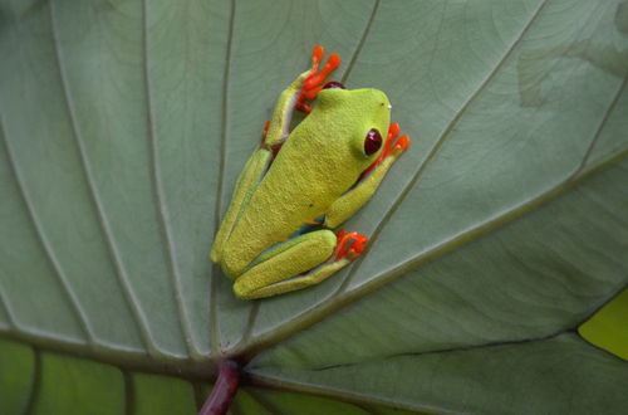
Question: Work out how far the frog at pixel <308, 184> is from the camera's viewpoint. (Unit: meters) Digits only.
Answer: 0.209

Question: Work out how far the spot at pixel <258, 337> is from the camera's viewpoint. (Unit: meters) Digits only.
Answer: 0.205

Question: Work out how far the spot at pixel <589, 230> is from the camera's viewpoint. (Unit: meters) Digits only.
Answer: 0.188

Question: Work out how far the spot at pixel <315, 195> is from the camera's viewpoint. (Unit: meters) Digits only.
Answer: 0.209

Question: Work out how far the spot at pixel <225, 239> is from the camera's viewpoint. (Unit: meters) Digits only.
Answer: 0.211

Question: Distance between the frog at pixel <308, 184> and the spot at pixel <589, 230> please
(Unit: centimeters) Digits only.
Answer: 6.4

